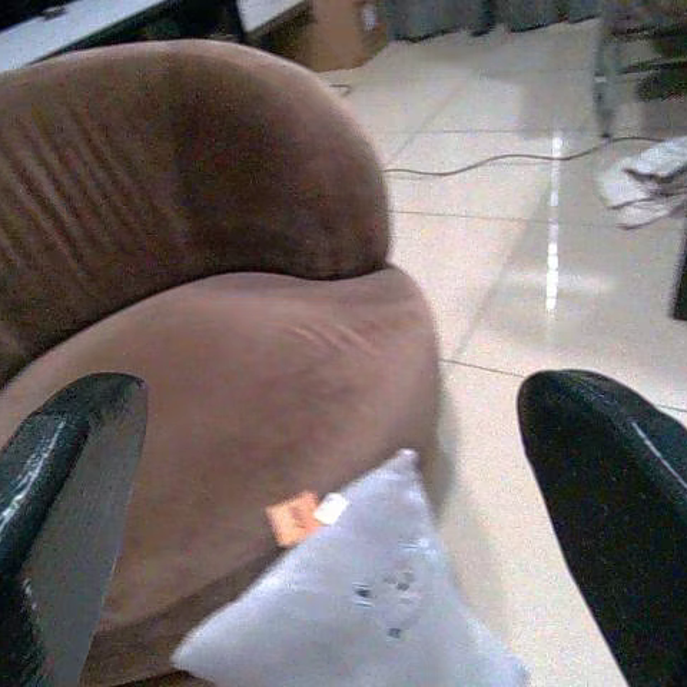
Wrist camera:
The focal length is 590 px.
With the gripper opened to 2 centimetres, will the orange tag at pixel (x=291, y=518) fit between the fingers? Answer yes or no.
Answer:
No.
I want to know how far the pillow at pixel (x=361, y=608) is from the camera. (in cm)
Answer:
Roughly 52.6 centimetres.
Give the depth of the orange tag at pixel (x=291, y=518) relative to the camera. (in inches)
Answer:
The depth is 22.7 inches.
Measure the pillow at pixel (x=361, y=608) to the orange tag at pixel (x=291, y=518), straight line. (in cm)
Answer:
They're about 10.5 centimetres apart.
